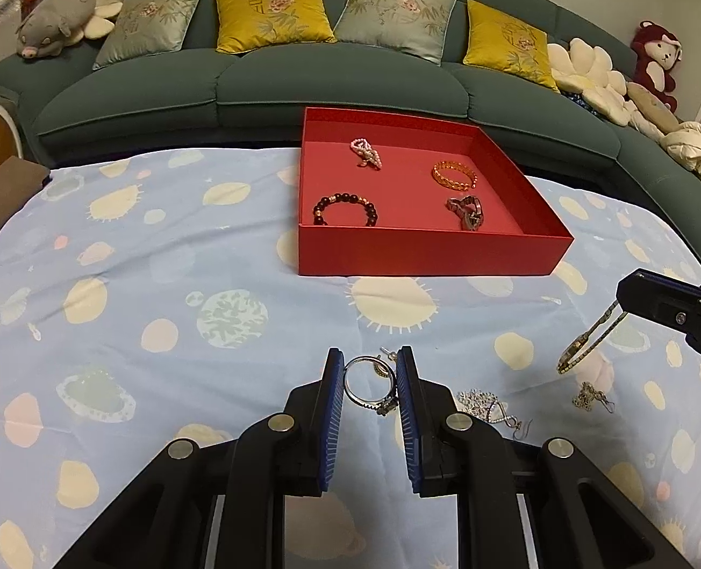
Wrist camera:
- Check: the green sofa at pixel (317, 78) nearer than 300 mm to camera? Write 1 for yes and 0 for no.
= 0
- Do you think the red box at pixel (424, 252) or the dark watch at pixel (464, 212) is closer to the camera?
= red box
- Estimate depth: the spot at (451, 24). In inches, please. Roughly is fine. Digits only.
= 39
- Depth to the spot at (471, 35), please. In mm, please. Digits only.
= 993
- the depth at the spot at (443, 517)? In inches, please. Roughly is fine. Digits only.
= 6
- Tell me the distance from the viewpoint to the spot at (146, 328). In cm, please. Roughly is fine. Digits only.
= 21
